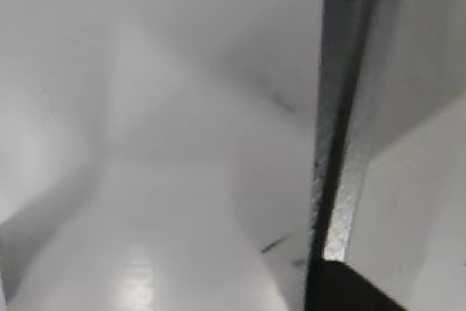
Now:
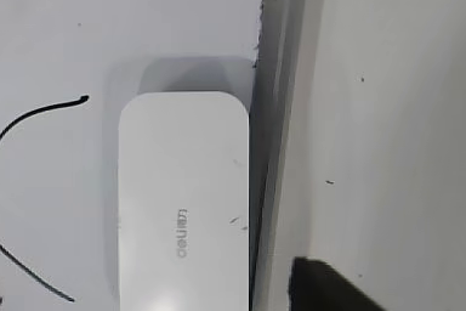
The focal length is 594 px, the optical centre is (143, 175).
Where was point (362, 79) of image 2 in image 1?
out of view
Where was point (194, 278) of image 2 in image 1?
out of view
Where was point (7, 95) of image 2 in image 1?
out of view
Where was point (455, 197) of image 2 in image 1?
out of view
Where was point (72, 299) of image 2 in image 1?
out of view
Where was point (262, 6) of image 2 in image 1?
out of view
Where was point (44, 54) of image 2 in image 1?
out of view
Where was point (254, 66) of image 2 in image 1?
out of view
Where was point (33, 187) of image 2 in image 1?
out of view
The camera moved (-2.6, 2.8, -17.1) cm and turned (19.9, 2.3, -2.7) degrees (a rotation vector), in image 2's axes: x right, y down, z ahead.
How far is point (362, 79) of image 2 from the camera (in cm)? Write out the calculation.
Match in image 1: out of view, so can't triangulate
Depth ≈ 29.4 cm
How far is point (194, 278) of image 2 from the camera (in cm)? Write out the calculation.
Match in image 1: out of view, so can't triangulate
Depth ≈ 28.2 cm
